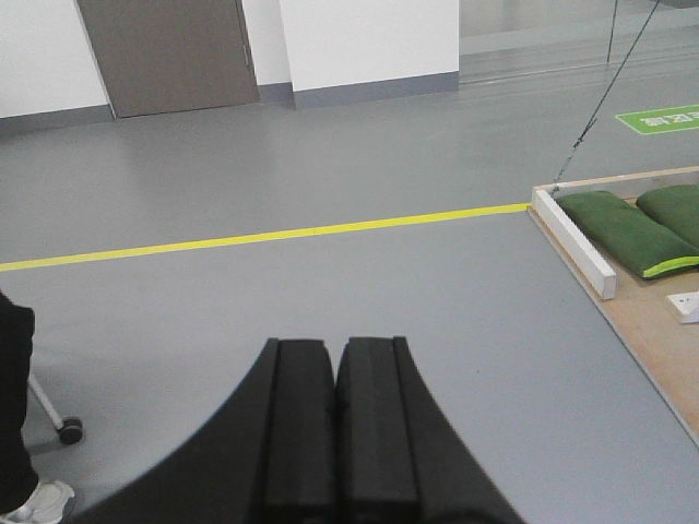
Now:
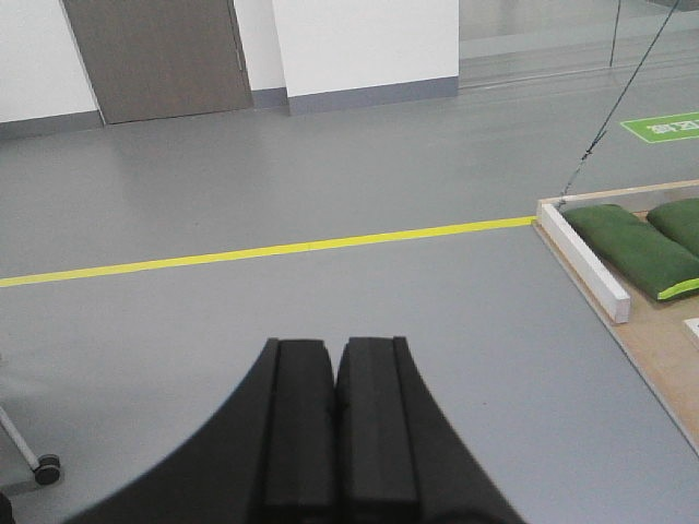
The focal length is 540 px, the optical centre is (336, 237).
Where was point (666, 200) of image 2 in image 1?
[656, 187]
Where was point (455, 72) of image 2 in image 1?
[456, 68]
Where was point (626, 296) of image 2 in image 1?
[613, 274]
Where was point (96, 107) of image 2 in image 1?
[107, 102]
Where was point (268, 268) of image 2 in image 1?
[274, 251]
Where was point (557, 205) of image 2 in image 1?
[551, 192]
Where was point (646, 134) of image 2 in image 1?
[639, 126]
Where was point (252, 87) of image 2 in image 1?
[259, 82]
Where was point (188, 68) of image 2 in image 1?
[196, 63]
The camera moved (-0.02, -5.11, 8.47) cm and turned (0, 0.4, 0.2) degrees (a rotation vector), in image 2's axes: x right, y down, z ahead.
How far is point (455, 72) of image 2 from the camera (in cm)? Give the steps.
Same point in image 1: (456, 68)
Lens distortion: small
Without the rotation = (456, 68) rotated by (0, -0.4, -0.2) degrees = (451, 68)
Parallax in x = 451 − 455 = -4 px, too small to triangulate
Depth ≈ 295.0 cm
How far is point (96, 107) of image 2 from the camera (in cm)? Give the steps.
Same point in image 1: (107, 102)
Lens distortion: small
Without the rotation = (107, 102) rotated by (0, -0.4, -0.2) degrees = (102, 102)
Parallax in x = 102 − 96 = 6 px, too small to triangulate
Depth ≈ 324.6 cm
